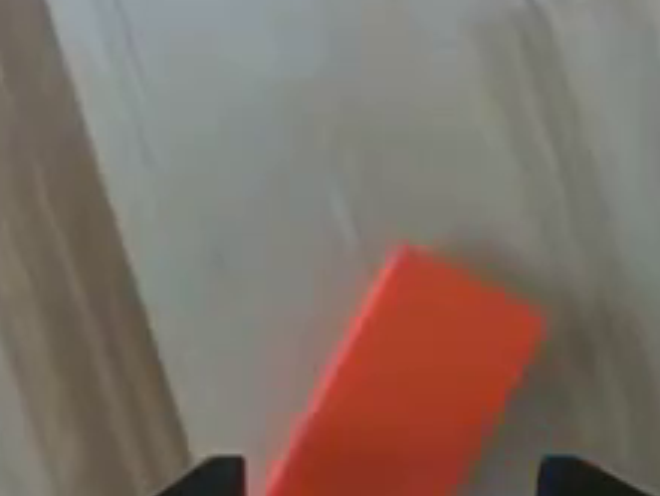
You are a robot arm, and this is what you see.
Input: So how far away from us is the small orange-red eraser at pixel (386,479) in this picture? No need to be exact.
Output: It's 12 centimetres away.
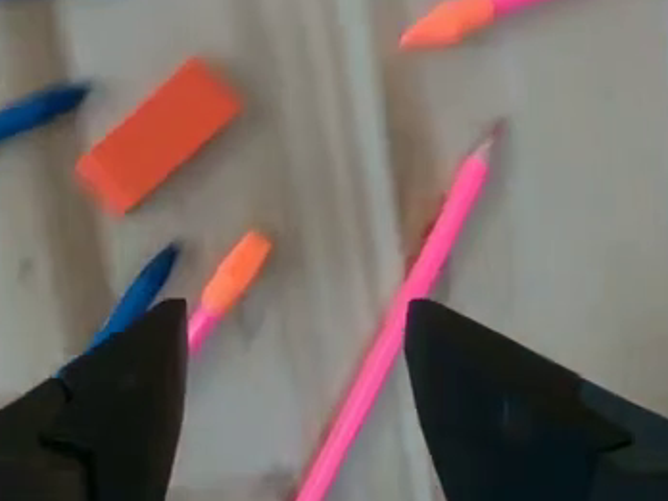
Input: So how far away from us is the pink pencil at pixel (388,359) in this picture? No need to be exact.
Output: It's 20 centimetres away.
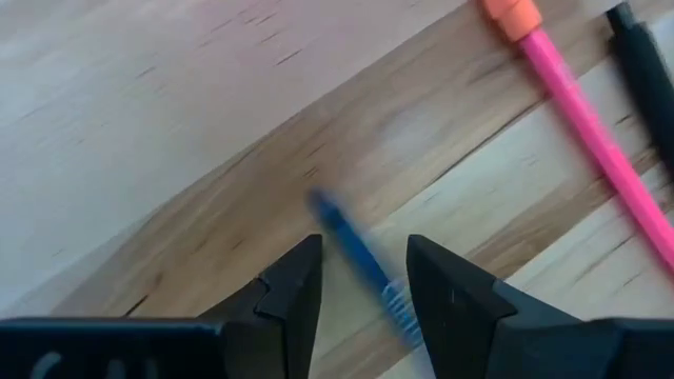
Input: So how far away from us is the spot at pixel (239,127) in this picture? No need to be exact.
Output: It's 11 centimetres away.
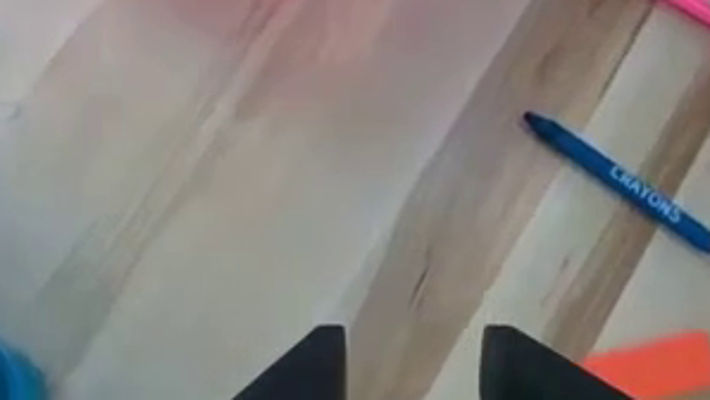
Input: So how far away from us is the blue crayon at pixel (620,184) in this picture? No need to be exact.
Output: It's 29 centimetres away.
